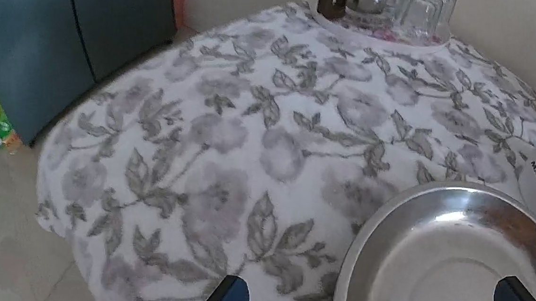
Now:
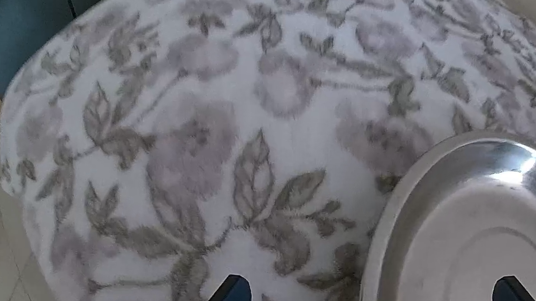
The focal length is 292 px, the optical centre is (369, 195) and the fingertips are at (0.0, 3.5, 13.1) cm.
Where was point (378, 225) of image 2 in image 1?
[345, 259]
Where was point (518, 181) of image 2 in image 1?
[475, 220]
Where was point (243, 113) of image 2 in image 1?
[253, 179]
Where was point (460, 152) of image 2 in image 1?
[416, 200]
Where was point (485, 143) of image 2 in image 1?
[438, 192]
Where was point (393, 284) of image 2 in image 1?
out of view
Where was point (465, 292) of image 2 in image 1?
out of view
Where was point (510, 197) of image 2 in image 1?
[468, 233]
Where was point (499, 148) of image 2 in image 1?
[453, 195]
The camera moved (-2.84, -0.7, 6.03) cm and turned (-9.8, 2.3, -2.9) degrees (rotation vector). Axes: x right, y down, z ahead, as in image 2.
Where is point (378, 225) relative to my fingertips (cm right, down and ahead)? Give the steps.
Match in image 1: (345, 259)
Lens distortion: small
Corrected for the turn = (345, 259) rotated by (9.8, -2.3, 2.9) degrees = (332, 207)
Disparity in x = 332 - 378 = -46 px
Pixels from centre = 332 - 369 = -37 px
Depth = (focal length * move right - pixels from centre * move ahead) / disparity = (292 * (-2.84) - (-37) * 6.03) / (-46) = (-829.28 - (-223.11)) / (-46) = -606.17 / (-46) = 13.2 cm
Right of the camera = (x - centre x) * depth / focal length = (378 - 369) * 13.2 / 292 = 0.4 cm
Down from the camera = (y - centre y) * depth / focal length = (225 - 195) * 13.2 / 292 = 1.4 cm
From the fingertips = (right, down, depth) - fingertips = (0.4, 1.4, 13.2) - (0.0, 3.5, 13.1) = (0.4, -2.1, 0.1) cm
Between the fingers? no
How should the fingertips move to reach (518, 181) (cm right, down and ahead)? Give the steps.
Match in image 1: (475, 220)
Lens distortion: too large to triangulate
Depth by eye ≈ 21.0 cm
Right of the camera ≈ 11.8 cm
Down from the camera ≈ -1.1 cm
From the fingertips = (right, down, depth) - fingertips = (11.8, -1.1, 21.0) - (0.0, 3.5, 13.1) = (11.8, -4.6, 7.9) cm
Between the fingers? no
